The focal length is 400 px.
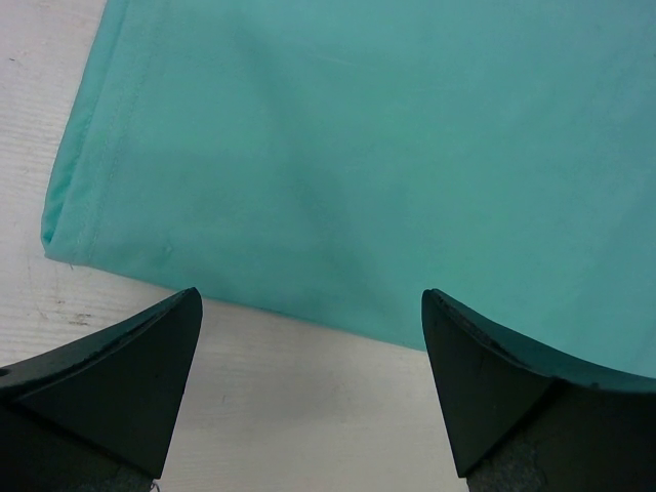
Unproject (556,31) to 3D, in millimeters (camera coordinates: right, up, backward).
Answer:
(162, 154, -280)

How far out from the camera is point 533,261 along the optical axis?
0.939 feet

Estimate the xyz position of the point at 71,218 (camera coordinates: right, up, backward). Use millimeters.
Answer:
(-121, 15, -190)

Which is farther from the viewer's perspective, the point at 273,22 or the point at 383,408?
the point at 383,408

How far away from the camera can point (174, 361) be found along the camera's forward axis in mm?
122

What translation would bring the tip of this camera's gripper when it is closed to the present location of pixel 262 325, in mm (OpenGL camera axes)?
(-30, -25, -76)

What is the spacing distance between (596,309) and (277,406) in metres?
0.26

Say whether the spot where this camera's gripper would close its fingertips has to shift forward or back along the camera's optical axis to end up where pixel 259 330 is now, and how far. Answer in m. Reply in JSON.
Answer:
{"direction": "forward", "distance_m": 0.075}

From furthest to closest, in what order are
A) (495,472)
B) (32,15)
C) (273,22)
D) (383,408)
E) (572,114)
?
(572,114)
(383,408)
(273,22)
(32,15)
(495,472)

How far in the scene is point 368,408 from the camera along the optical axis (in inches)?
9.86

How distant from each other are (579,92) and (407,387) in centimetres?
24.5

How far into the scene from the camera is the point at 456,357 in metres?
0.11

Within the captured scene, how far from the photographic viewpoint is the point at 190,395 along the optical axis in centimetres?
21.4

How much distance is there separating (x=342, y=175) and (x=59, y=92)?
14.5 centimetres

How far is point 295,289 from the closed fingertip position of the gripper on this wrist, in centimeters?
8.0

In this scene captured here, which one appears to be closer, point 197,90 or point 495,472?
point 495,472

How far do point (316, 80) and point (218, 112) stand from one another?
5.8 centimetres

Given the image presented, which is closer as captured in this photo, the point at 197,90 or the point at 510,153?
the point at 197,90

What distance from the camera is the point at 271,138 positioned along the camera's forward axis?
219 mm

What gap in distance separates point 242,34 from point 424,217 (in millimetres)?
148

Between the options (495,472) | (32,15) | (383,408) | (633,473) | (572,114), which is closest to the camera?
(633,473)

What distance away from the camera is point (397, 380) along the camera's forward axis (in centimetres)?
25.6

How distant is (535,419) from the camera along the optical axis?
69mm

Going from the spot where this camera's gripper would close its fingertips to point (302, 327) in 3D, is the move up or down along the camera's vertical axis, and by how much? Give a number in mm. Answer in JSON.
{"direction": "down", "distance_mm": 27}

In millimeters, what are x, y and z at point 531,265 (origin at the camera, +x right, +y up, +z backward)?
(147, -11, -286)

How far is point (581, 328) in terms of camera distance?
306 mm

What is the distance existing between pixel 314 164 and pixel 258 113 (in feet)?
0.13
